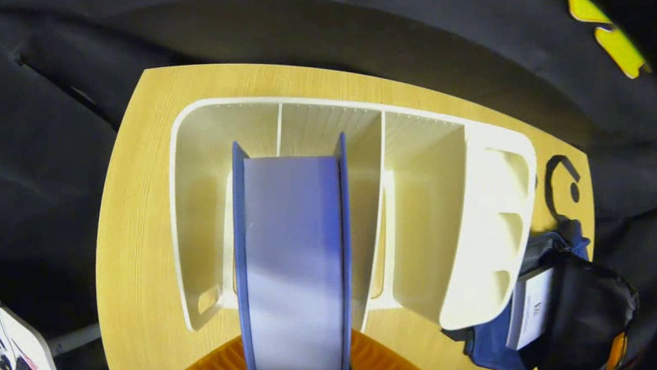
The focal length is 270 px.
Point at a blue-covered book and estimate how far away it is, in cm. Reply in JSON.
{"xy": [295, 290], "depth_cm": 10.0}
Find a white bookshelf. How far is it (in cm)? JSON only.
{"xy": [488, 231], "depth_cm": 21.1}
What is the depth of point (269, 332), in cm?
9.8
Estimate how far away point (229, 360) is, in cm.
10.4
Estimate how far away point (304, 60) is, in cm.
34.1
